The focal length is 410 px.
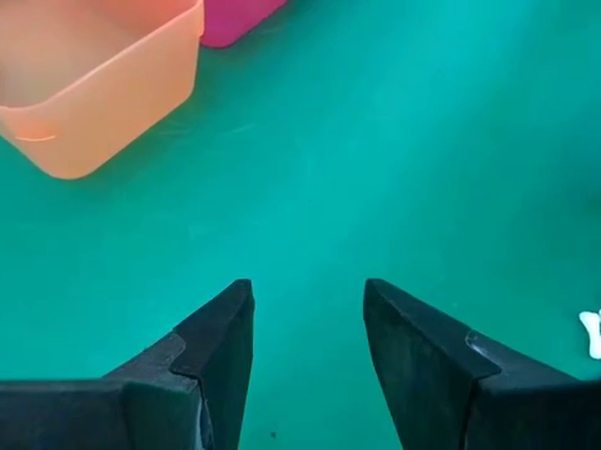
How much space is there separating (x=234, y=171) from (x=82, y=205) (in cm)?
8.9

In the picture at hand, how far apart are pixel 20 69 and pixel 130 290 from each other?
17.6 cm

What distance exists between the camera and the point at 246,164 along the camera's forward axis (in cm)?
24.9

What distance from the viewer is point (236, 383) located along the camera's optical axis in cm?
8.1

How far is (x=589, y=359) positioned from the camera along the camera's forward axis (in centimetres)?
22.3

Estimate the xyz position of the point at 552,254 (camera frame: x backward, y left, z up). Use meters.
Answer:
(-0.253, -0.151, -0.018)

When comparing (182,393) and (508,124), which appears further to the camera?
(508,124)

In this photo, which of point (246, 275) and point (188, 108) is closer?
point (246, 275)

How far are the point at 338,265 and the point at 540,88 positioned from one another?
23.6cm

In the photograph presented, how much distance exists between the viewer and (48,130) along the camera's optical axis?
6.97 inches

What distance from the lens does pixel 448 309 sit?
0.737 feet

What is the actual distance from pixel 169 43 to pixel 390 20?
0.209 metres

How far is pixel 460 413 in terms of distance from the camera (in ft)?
0.210

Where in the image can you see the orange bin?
[80,75]

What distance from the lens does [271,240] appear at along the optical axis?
227 mm

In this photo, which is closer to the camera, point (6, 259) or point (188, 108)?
point (6, 259)

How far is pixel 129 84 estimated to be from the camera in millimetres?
202

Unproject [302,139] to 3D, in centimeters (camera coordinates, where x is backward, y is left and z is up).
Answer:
(-26.6, -0.1, 5.6)
